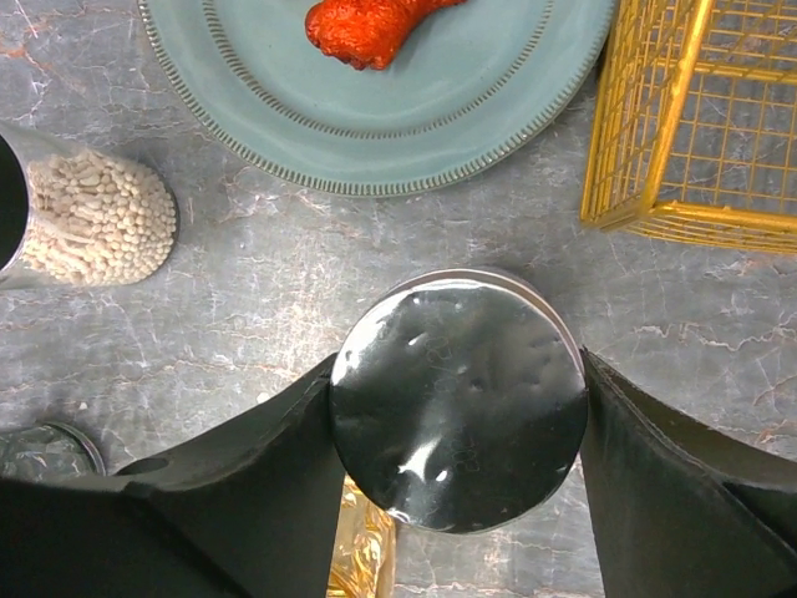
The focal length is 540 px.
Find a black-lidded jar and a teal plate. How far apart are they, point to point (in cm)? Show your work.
Black-lidded jar: pixel (57, 211), depth ≈ 19.8 cm
Teal plate: pixel (366, 133), depth ≈ 25.0 cm
Difference in the image plane ≈ 11.4 cm
Depth difference = 25.0 - 19.8 = 5.2 cm
Distance = √(difference in the image plane² + depth difference²) = √(11.4² + 5.2²) = 12.5 cm
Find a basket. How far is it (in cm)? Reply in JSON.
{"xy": [795, 136], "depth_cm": 24.9}
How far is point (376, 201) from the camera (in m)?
0.264
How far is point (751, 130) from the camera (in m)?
0.249
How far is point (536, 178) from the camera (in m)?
0.258
